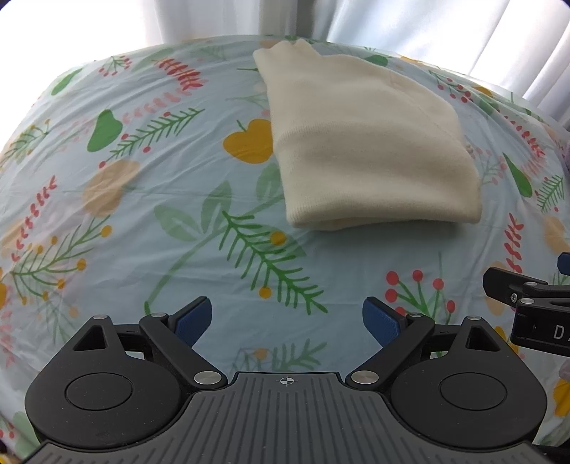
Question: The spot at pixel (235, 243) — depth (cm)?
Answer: 22.4 centimetres

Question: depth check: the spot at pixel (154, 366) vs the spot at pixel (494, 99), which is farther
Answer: The spot at pixel (494, 99)

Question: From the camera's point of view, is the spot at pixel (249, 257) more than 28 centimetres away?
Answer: Nope

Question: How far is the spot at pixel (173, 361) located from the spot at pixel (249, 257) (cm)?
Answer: 15.5 centimetres

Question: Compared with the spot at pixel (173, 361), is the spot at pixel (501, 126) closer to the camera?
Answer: Nope

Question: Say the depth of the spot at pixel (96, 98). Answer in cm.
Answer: 30.8 centimetres

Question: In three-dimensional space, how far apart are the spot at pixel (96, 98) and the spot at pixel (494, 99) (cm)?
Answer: 72.6 centimetres

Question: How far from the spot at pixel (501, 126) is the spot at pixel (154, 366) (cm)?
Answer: 53.7 centimetres

